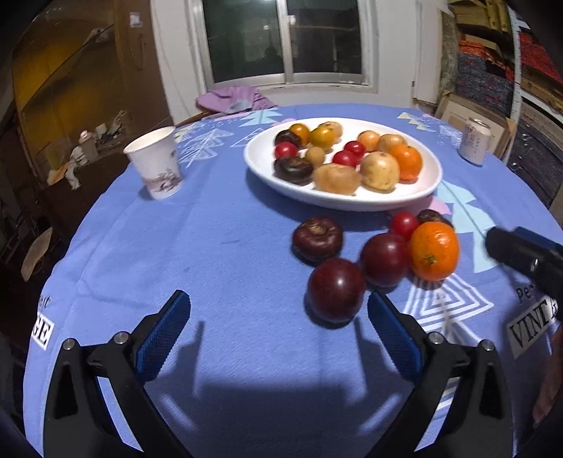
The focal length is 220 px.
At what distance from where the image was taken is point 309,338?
0.417 feet

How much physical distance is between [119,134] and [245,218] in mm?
1376

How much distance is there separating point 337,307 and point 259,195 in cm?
16.4

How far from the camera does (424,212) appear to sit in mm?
172

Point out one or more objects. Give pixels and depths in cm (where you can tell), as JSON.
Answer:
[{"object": "dark ribbed fruit", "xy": [317, 239], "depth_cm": 16.3}, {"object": "blue tablecloth", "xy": [218, 246], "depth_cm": 19.1}, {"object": "white plate", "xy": [422, 190]}]

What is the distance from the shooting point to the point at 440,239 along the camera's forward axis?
122 millimetres

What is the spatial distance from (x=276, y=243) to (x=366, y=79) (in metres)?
1.554

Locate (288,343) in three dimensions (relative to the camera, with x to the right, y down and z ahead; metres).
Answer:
(0.007, 0.071, 0.125)

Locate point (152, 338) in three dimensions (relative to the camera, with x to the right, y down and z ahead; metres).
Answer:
(-0.049, 0.041, 0.067)

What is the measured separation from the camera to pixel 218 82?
1.185 m

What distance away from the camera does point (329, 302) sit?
11.5 cm

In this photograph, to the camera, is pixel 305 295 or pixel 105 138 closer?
pixel 305 295

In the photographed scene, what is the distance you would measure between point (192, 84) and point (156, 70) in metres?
0.270

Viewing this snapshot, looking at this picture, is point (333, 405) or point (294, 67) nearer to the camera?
point (333, 405)

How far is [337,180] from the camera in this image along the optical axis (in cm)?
18.7

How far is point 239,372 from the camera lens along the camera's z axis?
0.113 meters

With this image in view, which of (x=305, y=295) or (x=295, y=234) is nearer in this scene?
(x=305, y=295)

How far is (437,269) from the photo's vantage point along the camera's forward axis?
121 mm
